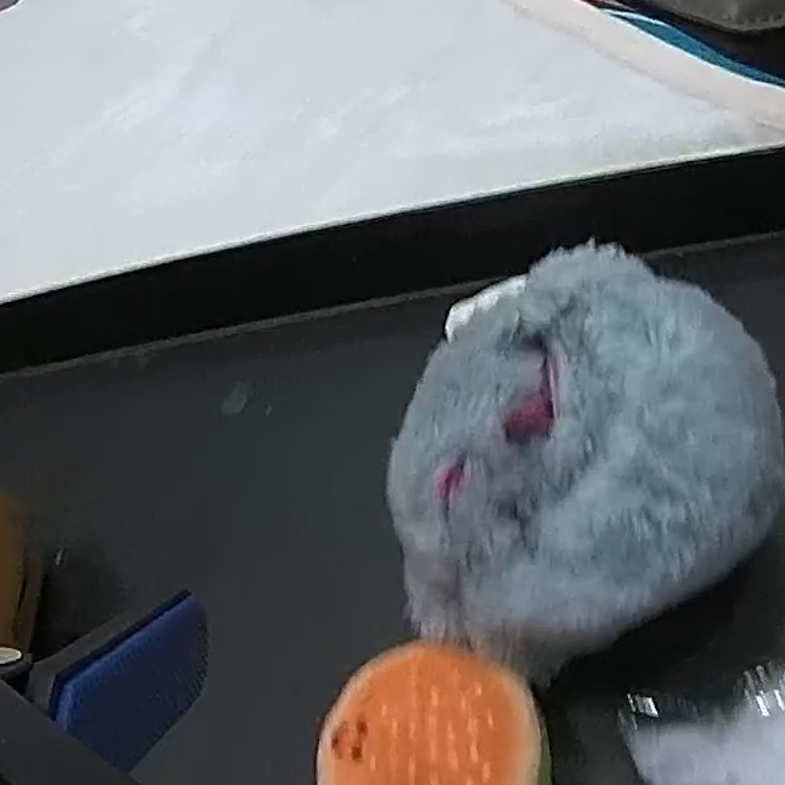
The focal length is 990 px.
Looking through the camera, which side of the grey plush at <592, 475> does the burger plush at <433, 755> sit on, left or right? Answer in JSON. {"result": "left"}
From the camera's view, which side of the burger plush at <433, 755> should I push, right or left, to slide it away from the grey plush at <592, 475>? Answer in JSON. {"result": "right"}
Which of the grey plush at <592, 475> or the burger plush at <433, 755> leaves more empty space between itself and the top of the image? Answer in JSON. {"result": "the burger plush"}
